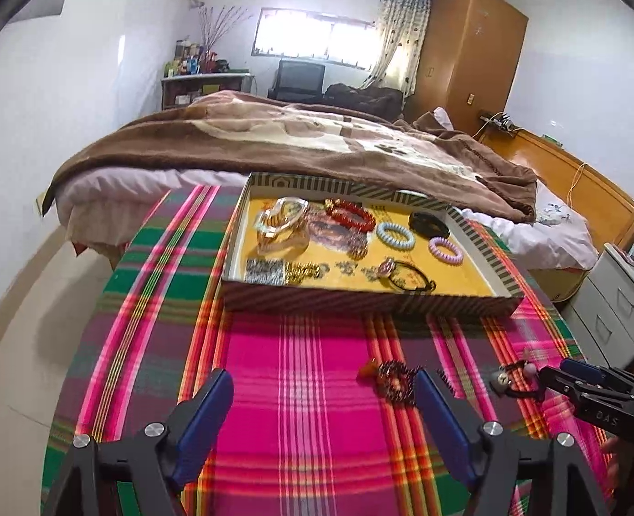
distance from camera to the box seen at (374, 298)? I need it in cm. around 22.7 cm
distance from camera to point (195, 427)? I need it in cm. around 6.9 cm
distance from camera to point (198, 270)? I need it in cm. around 25.7 cm
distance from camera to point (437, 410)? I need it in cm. around 8.1 cm
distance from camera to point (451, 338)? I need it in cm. around 23.7 cm
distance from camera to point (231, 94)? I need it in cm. around 149.1 cm
